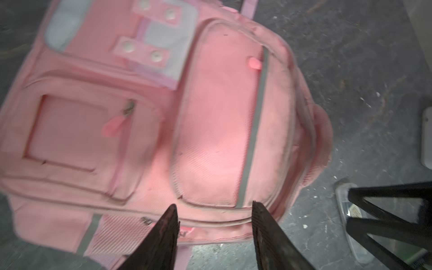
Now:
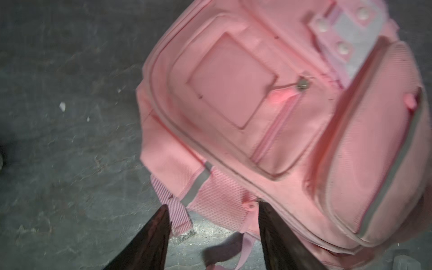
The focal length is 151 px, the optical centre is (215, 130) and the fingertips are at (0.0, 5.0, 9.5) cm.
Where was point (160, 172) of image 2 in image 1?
[46, 238]
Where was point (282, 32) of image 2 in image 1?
[95, 69]
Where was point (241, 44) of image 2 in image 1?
[64, 98]
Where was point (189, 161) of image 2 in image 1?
[75, 214]
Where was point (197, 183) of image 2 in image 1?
[91, 229]
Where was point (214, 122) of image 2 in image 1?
[63, 177]
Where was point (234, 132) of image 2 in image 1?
[87, 176]
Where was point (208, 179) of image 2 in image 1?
[101, 221]
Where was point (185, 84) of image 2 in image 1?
[22, 158]
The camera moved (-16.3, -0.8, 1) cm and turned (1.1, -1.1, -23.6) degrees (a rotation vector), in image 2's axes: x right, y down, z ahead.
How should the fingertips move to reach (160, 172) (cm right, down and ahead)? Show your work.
Match in image 1: (46, 238)
Lens distortion: small
With the camera's turn undone = (46, 238) rotated by (-1.1, 1.1, 23.6) degrees = (22, 164)
Disparity in x = 22 - 160 = -138 px
Pixels from centre = 22 - 215 = -193 px
Depth = (focal length · move right - pixels from centre · move ahead) / disparity = (151 · (-16.3) - (-193) · 1) / (-138) = (-2461.3 - (-193)) / (-138) = -2268.3 / (-138) = 16.4 cm
Right of the camera ≈ -5.9 cm
Down from the camera ≈ 4.3 cm
Offset = (right, down, depth) - fingertips = (-5.9, 4.3, 16.4) - (0.0, 5.0, 9.5) = (-5.9, -0.7, 6.9) cm
Is that point where the fingertips would close? no
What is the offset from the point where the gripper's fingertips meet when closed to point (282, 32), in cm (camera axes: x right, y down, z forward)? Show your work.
Match in image 1: (95, 69)
Lens distortion: small
With the camera's turn undone = (95, 69) rotated by (-1.1, 1.1, 23.6) degrees = (134, 32)
Disparity in x = 134 - 282 = -148 px
Pixels from centre = 134 - 215 = -81 px
Depth = (focal length · move right - pixels from centre · move ahead) / disparity = (151 · (-16.3) - (-81) · 1) / (-148) = (-2461.3 - (-81)) / (-148) = -2380.3 / (-148) = 16.1 cm
Right of the camera ≈ 7.2 cm
Down from the camera ≈ -9.7 cm
Offset = (right, down, depth) - fingertips = (7.2, -9.7, 16.1) - (0.0, 5.0, 9.5) = (7.2, -14.7, 6.6) cm
Is that point where the fingertips would close? no
